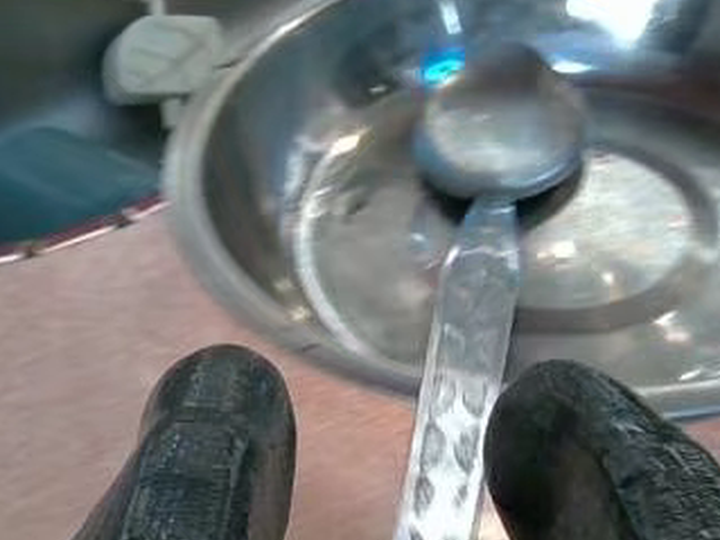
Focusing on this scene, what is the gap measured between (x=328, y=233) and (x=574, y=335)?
0.056 meters

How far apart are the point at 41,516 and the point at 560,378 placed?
10.2 cm

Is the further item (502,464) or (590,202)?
(590,202)

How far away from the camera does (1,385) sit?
0.178 metres

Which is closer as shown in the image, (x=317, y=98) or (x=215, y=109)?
(x=215, y=109)

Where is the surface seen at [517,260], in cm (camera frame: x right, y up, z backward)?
(3.0, 0.2, -17.5)

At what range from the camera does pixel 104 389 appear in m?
0.174

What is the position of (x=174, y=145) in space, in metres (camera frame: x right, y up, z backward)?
(-0.037, 0.024, -0.179)

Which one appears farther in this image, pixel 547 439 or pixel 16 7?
pixel 16 7

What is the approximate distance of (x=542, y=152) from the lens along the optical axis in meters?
0.194

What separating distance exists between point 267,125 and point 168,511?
13.8 centimetres

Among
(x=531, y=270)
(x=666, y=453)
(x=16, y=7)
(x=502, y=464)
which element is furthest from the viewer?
(x=16, y=7)

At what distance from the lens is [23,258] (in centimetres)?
20.7

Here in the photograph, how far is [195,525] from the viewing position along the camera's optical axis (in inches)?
2.57

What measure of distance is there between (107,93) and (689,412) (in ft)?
1.559

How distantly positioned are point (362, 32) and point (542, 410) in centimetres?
14.6

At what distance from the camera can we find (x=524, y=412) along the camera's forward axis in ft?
0.307

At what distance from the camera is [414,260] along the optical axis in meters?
0.186

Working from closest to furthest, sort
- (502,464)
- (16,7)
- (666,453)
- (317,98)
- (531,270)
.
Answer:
(666,453)
(502,464)
(531,270)
(317,98)
(16,7)

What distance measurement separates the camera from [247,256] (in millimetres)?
167

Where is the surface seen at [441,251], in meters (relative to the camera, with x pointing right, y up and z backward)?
(0.016, 0.004, -0.186)

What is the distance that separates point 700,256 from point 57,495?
0.130m

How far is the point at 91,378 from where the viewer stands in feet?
0.577
